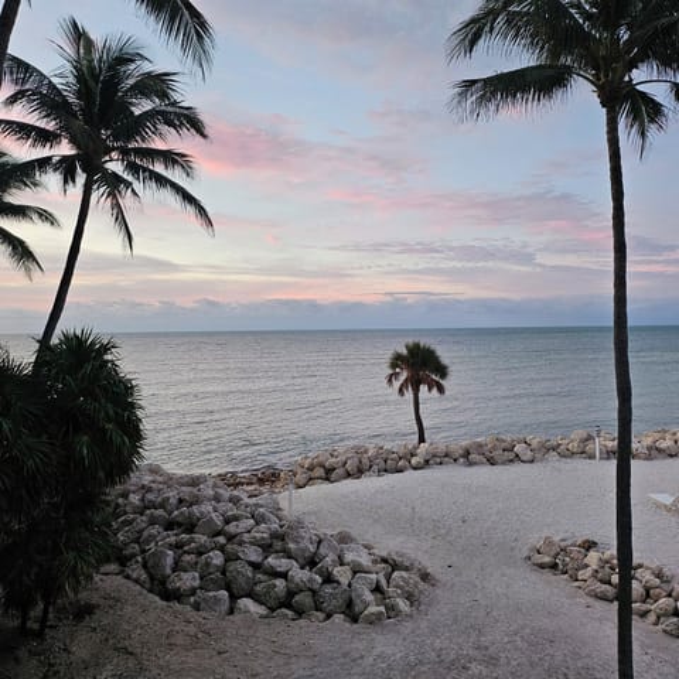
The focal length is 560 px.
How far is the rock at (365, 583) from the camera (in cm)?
730.5
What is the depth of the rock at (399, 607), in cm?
701.6
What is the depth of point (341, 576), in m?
7.27
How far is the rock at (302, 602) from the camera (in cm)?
691.4
